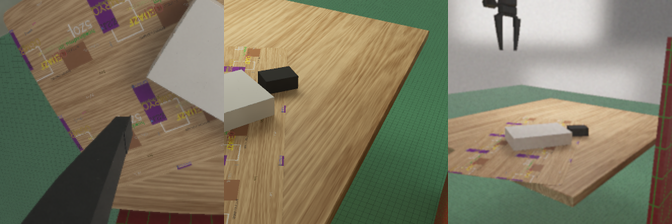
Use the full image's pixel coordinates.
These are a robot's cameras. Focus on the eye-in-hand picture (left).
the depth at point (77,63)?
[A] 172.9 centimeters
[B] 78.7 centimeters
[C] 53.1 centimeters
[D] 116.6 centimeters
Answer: C
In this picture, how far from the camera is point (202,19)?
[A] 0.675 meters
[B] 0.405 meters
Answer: B
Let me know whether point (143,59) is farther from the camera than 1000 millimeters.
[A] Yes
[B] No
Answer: B
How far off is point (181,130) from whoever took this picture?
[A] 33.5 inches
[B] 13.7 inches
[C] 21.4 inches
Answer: C
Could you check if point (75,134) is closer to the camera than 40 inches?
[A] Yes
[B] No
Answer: A
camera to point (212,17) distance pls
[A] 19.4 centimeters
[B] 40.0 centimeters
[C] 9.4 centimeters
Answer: B
